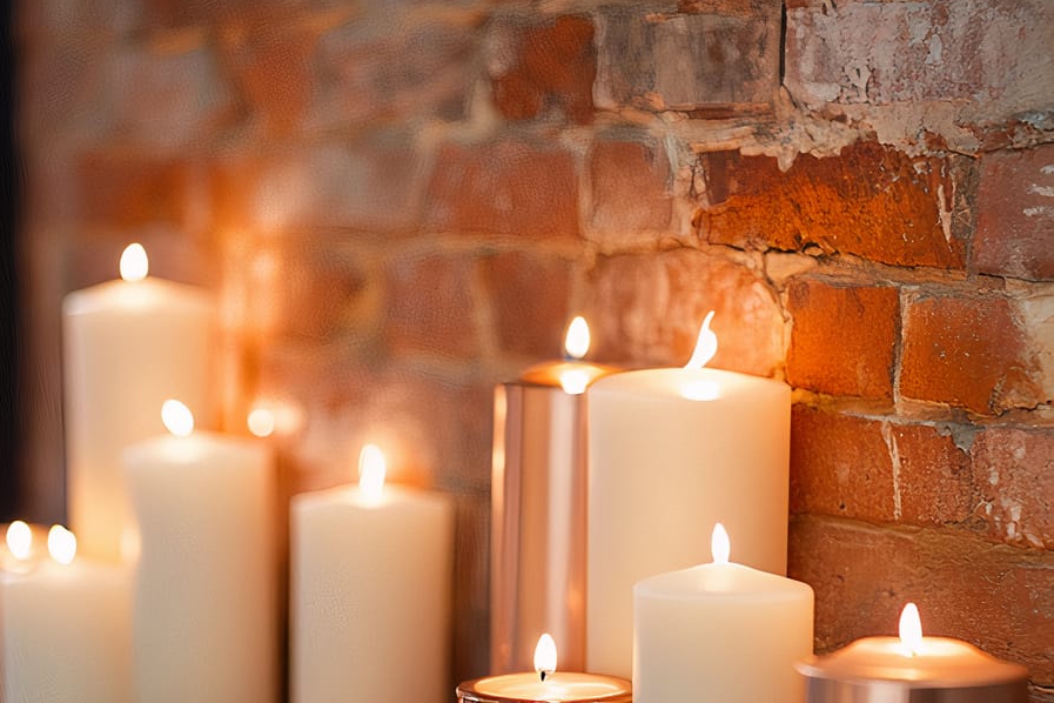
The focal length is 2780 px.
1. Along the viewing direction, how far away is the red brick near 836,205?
143 centimeters
